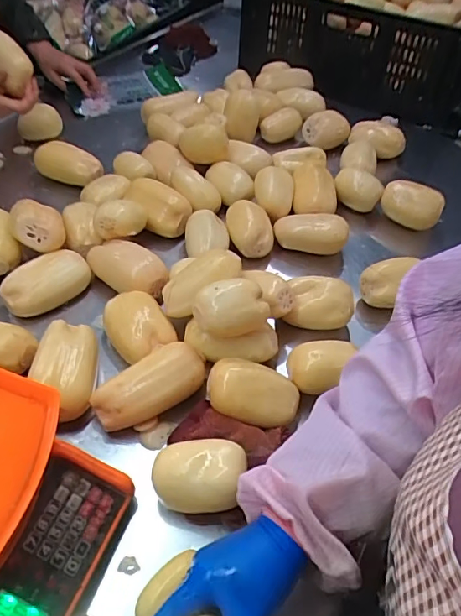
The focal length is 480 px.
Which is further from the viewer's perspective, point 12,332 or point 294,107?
point 294,107

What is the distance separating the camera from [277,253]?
84.2cm

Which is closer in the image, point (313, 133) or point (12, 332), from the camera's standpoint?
point (12, 332)

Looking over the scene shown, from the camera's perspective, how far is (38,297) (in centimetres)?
70.3

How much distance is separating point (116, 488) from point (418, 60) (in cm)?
106.7

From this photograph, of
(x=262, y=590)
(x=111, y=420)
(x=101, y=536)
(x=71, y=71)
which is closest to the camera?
(x=262, y=590)

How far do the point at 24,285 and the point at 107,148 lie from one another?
0.472m

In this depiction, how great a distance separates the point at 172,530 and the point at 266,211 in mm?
539

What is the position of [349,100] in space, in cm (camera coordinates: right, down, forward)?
(28.5, -49.9, 114.7)

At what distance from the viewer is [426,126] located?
1.128 meters

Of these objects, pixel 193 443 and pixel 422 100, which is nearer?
pixel 193 443

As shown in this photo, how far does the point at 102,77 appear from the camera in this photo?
1.145 m

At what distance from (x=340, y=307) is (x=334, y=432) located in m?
0.320

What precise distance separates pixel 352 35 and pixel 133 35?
0.577 m

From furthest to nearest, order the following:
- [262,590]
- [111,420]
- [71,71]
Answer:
[71,71]
[111,420]
[262,590]

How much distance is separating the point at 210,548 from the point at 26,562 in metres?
0.188

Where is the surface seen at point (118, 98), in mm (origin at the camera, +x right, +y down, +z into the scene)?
(-266, -496, 1132)

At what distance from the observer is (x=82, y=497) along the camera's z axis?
502 millimetres

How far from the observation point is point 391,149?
1.010 m

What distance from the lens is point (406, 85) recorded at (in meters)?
1.107

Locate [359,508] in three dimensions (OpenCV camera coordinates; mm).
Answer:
(103, 160, 381)

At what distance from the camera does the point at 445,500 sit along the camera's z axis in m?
0.252

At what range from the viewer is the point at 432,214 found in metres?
0.869
